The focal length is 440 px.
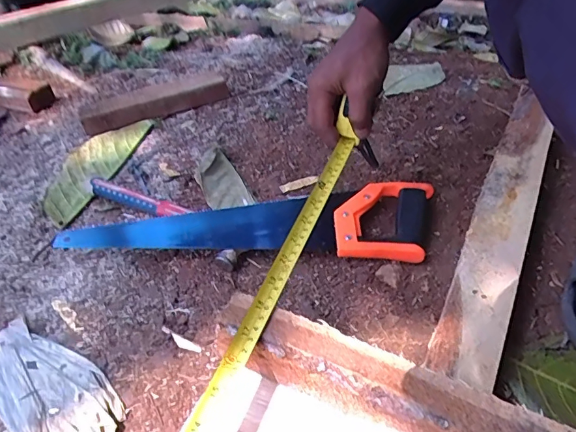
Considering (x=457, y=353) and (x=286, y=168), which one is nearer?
(x=457, y=353)

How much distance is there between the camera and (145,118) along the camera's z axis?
75.6 cm

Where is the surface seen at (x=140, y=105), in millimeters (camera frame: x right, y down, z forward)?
(-258, -194, 775)

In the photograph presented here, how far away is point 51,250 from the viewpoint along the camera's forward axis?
0.57 metres

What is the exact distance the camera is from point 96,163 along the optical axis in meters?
0.69

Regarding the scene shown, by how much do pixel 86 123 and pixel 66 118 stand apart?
0.275ft

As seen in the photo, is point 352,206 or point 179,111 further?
point 179,111

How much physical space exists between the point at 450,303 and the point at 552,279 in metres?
0.15

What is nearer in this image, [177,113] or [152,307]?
[152,307]

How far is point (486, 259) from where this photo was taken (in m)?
0.47

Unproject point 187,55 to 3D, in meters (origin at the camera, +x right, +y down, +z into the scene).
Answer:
(-0.237, -0.378, 1.044)

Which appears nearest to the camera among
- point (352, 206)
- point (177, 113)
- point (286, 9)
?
point (352, 206)

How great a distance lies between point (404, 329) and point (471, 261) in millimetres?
101

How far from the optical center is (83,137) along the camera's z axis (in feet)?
2.50

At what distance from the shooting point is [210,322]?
0.48 meters

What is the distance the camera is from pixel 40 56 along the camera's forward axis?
96.8 centimetres

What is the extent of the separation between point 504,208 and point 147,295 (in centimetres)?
43.1

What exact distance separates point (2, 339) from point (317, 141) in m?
0.50

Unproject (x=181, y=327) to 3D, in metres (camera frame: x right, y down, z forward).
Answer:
(-0.116, 0.121, 0.482)

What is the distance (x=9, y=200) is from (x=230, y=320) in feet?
1.59

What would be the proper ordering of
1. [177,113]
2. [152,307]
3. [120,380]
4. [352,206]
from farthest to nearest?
[177,113], [352,206], [152,307], [120,380]

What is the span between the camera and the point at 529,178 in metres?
0.56

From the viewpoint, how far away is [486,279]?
45.3cm
